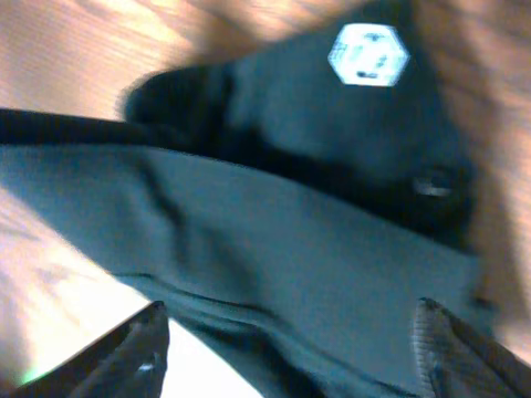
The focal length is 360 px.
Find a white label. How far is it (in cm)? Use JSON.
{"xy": [370, 55], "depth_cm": 15.9}
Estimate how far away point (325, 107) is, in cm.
16.6
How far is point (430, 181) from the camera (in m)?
0.162
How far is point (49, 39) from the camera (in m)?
0.241
